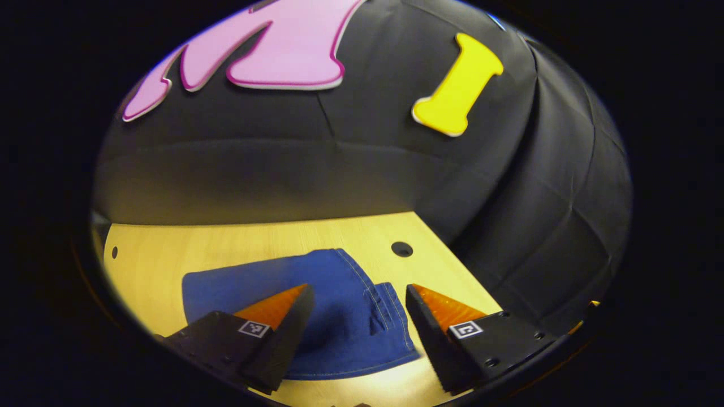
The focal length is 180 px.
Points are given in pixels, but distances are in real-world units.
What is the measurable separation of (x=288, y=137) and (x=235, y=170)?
0.317 ft

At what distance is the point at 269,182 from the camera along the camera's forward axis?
0.840 feet

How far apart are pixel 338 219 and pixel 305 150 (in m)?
0.206

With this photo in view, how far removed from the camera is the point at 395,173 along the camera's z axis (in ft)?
1.127

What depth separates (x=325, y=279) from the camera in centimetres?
26.7

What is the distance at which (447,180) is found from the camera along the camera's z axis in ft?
1.397

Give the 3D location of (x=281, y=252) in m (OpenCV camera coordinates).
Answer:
(-0.145, 0.096, 0.299)

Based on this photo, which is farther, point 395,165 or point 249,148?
point 395,165

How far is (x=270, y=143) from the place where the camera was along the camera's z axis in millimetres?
206

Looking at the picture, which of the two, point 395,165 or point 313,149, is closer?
point 313,149

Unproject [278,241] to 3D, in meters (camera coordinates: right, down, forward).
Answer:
(-0.160, 0.078, 0.320)

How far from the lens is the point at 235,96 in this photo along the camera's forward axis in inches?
5.28

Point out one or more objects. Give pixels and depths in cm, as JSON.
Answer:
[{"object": "blue jeans", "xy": [334, 316], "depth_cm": 21.2}, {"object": "wooden table", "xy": [226, 249], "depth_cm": 26.6}]

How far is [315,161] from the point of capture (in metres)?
0.259

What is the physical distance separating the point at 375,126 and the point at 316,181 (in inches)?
5.46

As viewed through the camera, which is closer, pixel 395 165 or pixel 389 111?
pixel 389 111

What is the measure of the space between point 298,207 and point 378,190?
163mm

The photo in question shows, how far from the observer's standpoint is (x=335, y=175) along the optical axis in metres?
0.295
